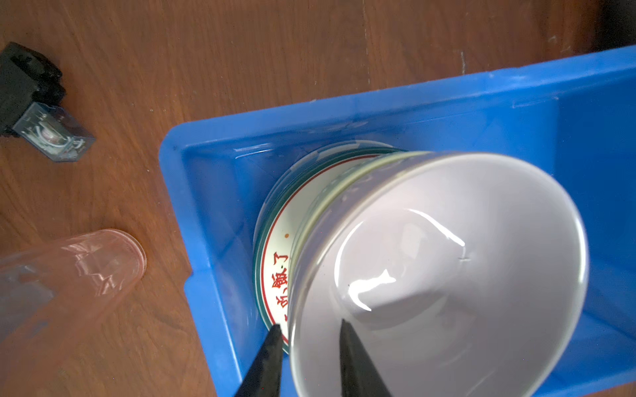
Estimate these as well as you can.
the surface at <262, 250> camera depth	182 mm
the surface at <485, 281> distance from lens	129 mm
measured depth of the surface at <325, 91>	213 mm
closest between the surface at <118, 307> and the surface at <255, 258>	the surface at <255, 258>
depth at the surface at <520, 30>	221 mm
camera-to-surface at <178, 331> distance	243 mm
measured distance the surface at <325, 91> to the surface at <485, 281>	187 mm
